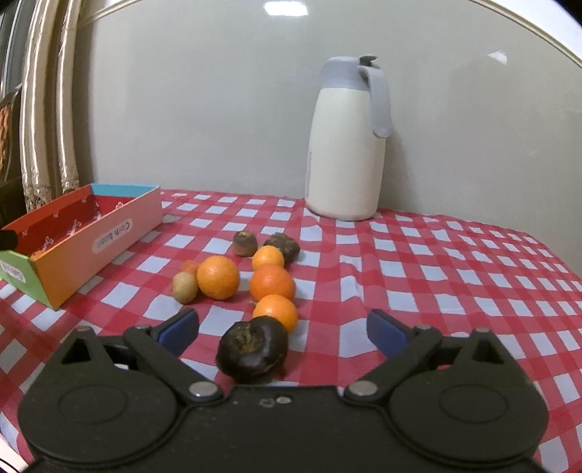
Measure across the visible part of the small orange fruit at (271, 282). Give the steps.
Physical size ≈ 3.7 cm
Edges: (249, 283), (294, 281)
Size in the image = √((294 − 249)² + (283 − 281)²) = 45 px
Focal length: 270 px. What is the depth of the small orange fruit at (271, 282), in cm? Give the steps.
Distance = focal length × physical size ÷ size in the image = 270 × 3.7 ÷ 45 = 22.2 cm
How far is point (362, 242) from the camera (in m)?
0.35
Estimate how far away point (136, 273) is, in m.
0.27
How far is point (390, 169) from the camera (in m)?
0.50
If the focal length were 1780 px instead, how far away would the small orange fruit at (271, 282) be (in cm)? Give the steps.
Distance = focal length × physical size ÷ size in the image = 1780 × 3.7 ÷ 45 = 146.4 cm
